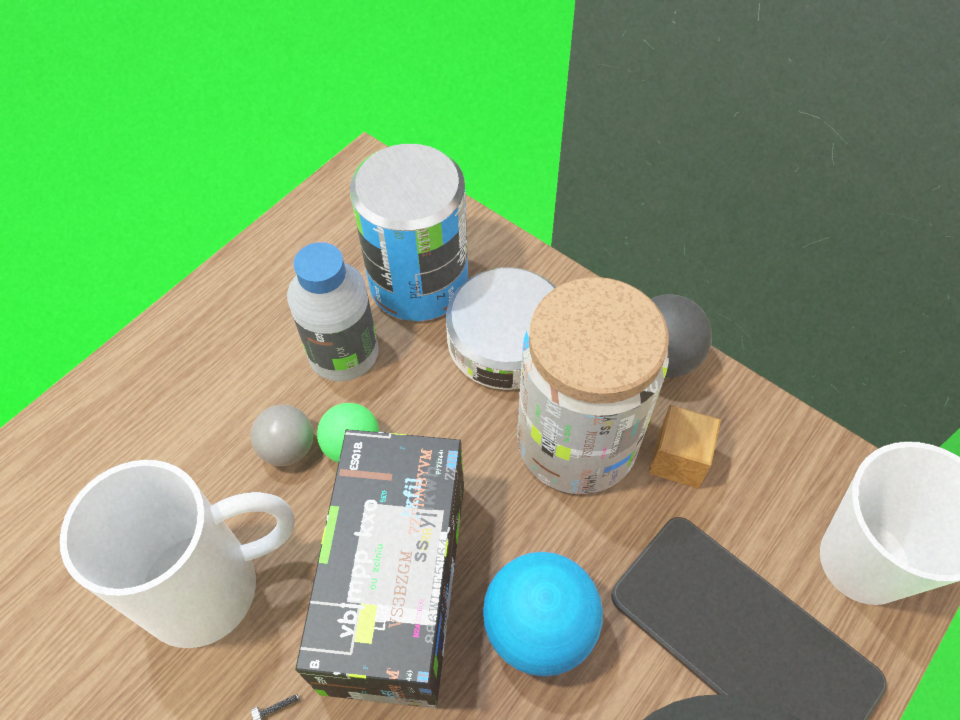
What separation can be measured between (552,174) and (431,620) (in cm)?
130.1

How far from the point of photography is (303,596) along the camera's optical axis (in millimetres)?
515

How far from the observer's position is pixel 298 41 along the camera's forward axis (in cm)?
183.6

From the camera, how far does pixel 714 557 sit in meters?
0.52

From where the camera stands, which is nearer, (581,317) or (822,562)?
(581,317)

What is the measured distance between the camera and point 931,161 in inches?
30.13

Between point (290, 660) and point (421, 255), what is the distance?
259 millimetres

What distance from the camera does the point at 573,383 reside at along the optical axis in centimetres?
43.6

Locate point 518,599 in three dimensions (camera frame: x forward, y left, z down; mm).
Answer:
(450, -20, 127)

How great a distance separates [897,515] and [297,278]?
39.6cm

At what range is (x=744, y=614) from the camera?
49.9 centimetres

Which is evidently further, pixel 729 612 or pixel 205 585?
pixel 729 612

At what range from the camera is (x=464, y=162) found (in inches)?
64.87

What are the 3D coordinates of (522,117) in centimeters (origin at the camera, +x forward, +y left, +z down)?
(171.0, -8.6, -48.8)

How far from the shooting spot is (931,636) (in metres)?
0.50

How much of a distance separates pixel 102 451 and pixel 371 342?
0.19 m

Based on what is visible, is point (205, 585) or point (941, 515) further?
point (941, 515)
